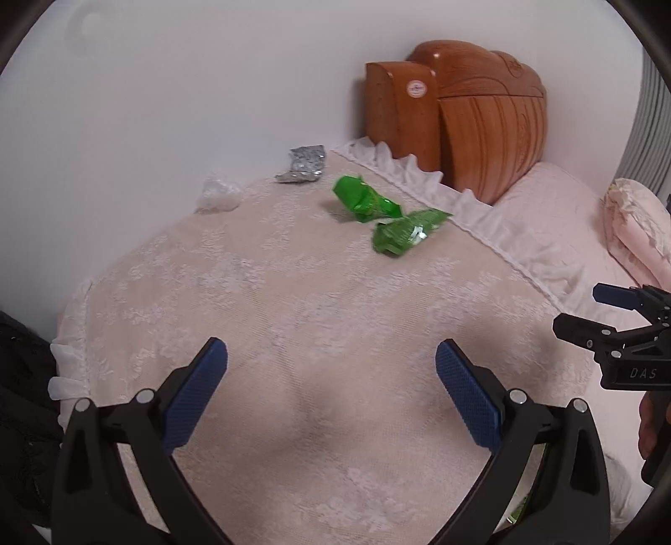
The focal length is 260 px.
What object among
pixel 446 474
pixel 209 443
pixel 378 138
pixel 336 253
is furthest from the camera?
pixel 378 138

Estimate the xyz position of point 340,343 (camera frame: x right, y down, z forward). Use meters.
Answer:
(0.009, 0.067, 0.244)

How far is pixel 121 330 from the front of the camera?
0.261m

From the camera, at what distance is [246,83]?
0.312 meters

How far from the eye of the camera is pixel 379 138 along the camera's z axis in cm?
46.3

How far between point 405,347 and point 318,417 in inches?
4.10

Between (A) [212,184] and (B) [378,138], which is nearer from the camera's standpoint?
(A) [212,184]

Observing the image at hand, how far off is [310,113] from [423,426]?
1.642 ft

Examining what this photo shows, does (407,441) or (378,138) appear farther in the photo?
(378,138)

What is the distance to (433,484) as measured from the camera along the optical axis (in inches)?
5.82

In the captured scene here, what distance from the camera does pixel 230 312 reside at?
10.82 inches

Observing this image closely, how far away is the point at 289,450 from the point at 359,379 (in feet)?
0.299

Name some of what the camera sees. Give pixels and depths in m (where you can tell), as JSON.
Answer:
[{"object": "lace-covered table", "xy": [293, 335]}, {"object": "silver foil wrapper", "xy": [304, 164], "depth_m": 0.449}]

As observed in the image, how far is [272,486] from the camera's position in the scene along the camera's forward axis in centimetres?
15.9

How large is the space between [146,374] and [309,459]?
20.5 cm

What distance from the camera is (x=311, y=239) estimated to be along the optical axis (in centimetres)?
33.7

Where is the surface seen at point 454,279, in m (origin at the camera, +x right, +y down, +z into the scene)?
(0.143, 0.007, 0.276)

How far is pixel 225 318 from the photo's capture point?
26.9 cm
